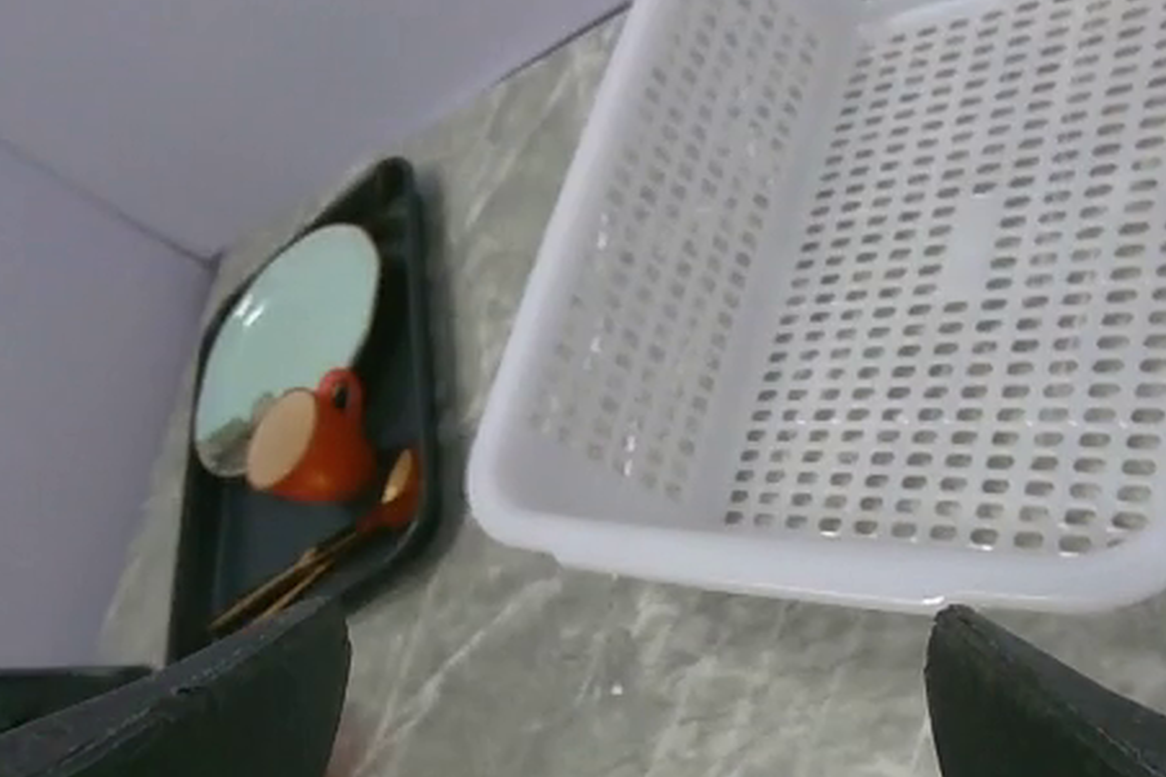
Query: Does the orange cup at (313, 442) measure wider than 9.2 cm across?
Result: no
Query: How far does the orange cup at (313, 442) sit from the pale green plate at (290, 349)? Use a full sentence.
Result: The actual distance between the pale green plate at (290, 349) and the orange cup at (313, 442) is close to 18.1 cm.
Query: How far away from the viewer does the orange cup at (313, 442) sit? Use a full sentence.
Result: The z-distance from the camera to the orange cup at (313, 442) is 57.3 cm.
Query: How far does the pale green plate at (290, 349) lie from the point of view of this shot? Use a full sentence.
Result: The pale green plate at (290, 349) has a depth from the camera of 72.2 cm.
